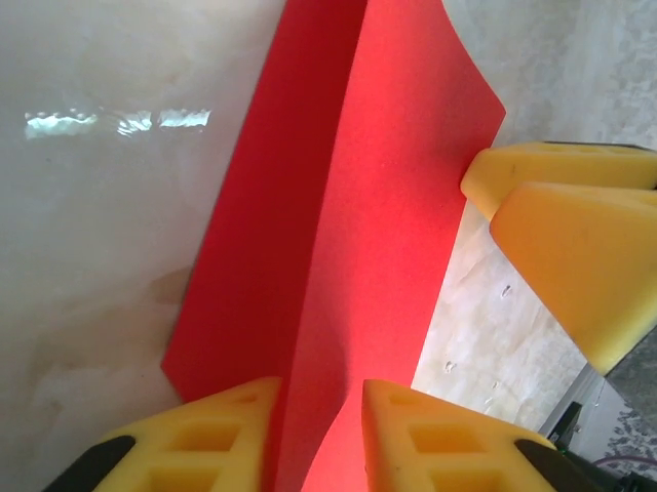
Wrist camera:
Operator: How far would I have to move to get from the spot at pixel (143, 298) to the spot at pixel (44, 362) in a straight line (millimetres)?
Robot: 18 millimetres
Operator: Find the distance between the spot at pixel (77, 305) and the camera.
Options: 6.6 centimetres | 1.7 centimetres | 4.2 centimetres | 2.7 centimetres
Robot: 6.6 centimetres
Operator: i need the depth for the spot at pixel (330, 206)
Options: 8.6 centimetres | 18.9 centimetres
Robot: 8.6 centimetres
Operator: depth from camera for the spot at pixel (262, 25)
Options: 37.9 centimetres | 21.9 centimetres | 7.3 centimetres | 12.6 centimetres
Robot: 7.3 centimetres
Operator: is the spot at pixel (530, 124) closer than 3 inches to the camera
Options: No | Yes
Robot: No
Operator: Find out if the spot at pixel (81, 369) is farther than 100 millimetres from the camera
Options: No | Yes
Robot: No
